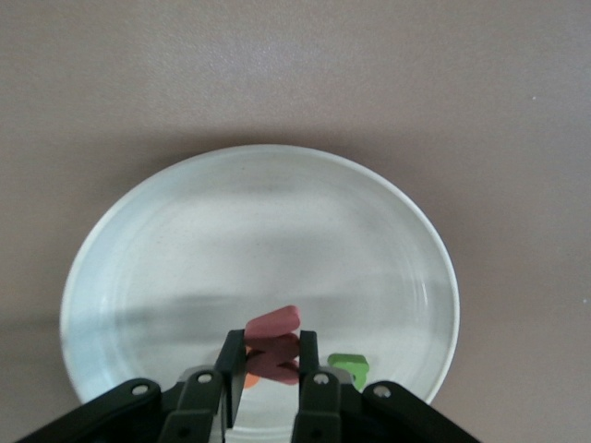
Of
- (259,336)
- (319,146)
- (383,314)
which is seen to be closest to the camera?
(259,336)

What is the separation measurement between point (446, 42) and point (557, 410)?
0.813 ft

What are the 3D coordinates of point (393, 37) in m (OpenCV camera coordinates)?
(0.045, -0.088, 0.168)

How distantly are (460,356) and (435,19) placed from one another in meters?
0.191

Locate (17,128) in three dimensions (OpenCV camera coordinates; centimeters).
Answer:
(-13.1, -4.4, 16.6)

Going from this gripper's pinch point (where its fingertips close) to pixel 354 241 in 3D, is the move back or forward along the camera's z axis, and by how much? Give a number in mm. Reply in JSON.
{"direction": "forward", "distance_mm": 27}

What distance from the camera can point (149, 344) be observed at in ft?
0.648

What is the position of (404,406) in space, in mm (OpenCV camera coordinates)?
(31, 53, 103)

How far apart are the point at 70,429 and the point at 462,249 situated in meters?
0.192

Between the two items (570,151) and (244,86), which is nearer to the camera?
(244,86)

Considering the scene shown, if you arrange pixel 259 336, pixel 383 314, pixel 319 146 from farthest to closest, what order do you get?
pixel 383 314 → pixel 319 146 → pixel 259 336

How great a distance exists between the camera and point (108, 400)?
0.106m

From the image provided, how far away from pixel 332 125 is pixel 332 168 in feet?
0.087

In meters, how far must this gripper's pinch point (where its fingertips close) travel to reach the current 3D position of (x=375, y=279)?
0.070

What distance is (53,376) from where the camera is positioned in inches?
8.03

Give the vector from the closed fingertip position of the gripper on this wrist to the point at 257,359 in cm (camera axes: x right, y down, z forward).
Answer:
(-0.6, -0.2, -1.3)

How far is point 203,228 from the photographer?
182mm

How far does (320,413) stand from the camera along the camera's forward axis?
9.5 centimetres

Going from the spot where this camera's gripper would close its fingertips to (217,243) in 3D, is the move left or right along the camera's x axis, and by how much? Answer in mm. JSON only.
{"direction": "left", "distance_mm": 31}

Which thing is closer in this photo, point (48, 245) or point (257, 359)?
point (257, 359)

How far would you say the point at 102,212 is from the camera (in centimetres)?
18.0

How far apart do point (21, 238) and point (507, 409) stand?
1.015 ft

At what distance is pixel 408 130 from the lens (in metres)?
0.181

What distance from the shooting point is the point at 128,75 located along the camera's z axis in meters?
0.163

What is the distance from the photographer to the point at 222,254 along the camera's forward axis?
18.7cm

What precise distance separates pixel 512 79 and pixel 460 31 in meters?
0.037
